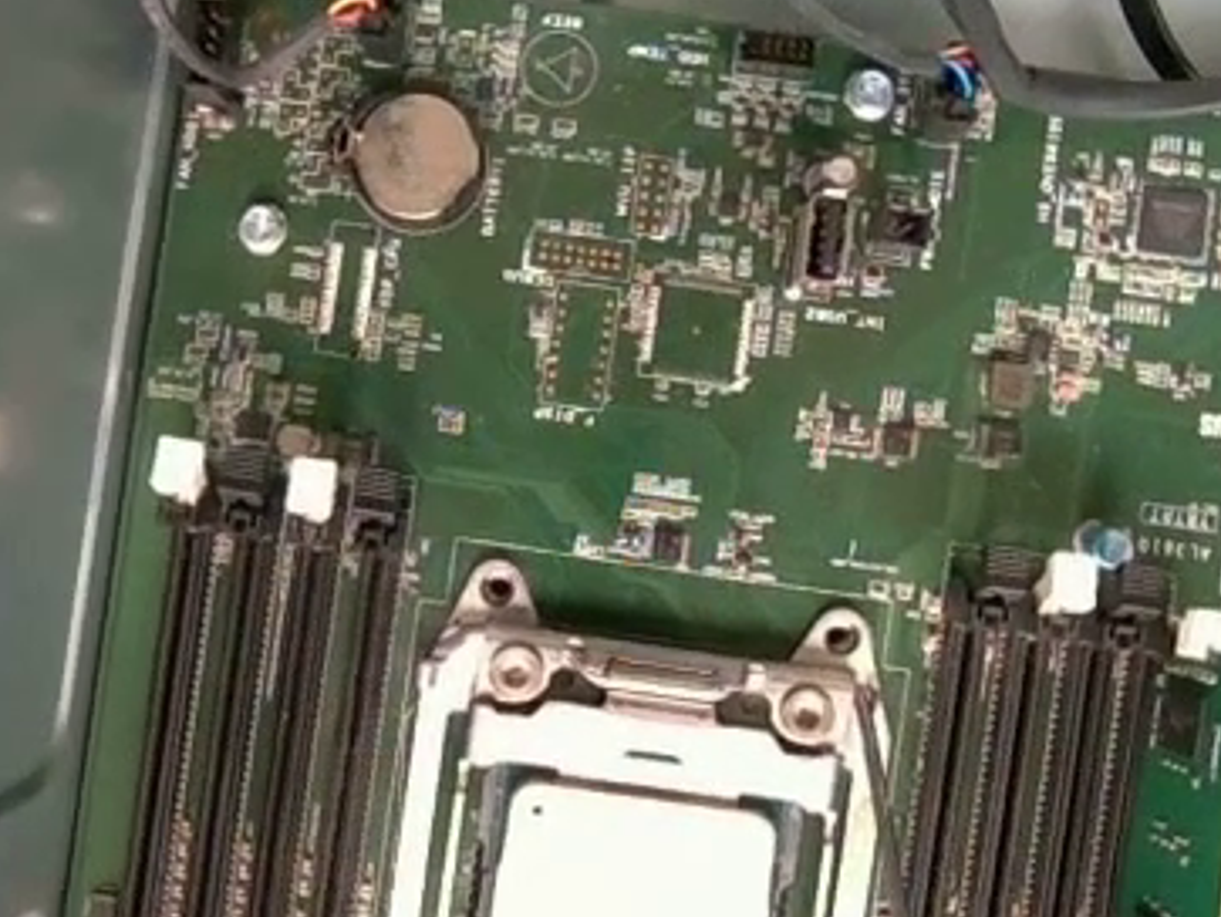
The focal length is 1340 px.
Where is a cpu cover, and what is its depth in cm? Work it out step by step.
Position in the image: (419, 898)
Opposite edges: (396, 851), (871, 915)
Apparent span = √((871 − 396)² + (915 − 851)²) = 479 px
True span ≈ 7.7 cm
Distance from the camera = focal length × true span ÷ apparent span = 1340 × 7.7 ÷ 479 = 21.5 cm
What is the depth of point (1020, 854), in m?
0.21
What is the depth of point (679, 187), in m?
0.22
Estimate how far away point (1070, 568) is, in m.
0.20
